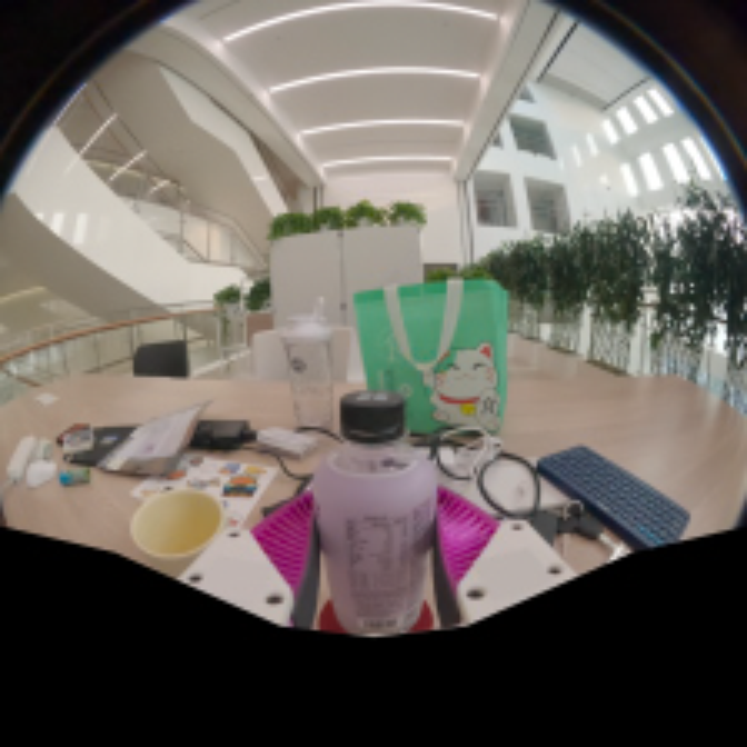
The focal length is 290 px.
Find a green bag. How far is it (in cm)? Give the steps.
Pixel: (441, 345)
Endpoints: (361, 356), (505, 356)
Span in pixels = 505 - 361 = 144 px
True span ≈ 24.8 cm
Depth = focal length · true span / span in pixels = 290 · 24.8 / 144 = 49.9 cm
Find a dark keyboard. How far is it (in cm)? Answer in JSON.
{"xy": [588, 475], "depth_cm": 30.1}
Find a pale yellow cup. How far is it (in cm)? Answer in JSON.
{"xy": [171, 528], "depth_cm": 18.7}
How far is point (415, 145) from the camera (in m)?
5.71
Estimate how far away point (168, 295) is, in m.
3.47
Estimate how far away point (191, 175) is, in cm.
366.7
